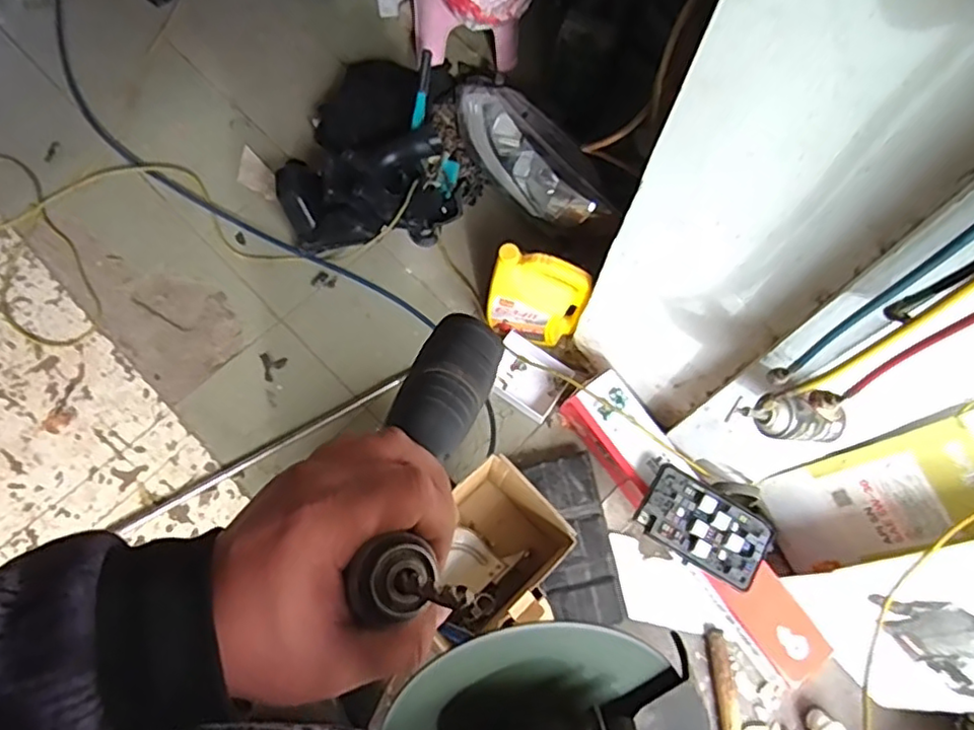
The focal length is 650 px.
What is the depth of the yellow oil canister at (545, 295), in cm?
142.6
